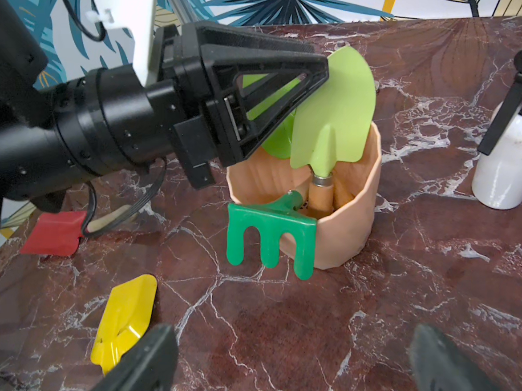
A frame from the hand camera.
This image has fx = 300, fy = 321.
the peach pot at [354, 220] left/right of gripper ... right
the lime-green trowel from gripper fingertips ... 0.181 meters
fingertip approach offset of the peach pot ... 0.135 meters
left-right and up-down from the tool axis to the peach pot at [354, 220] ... 0.047 meters to the right, then 0.054 meters down
